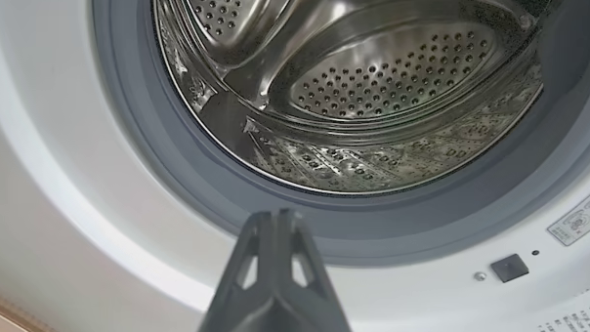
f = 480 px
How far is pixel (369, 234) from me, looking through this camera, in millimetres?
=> Maybe 387 millimetres.
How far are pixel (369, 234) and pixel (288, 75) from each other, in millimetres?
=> They're about 386 millimetres apart.
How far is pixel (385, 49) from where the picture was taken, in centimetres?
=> It's about 68.2 centimetres away.
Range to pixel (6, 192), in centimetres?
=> I'd say 37.3 centimetres.
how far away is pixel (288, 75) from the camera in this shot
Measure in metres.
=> It's 0.718 metres away.
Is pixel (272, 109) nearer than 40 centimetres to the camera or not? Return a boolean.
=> False
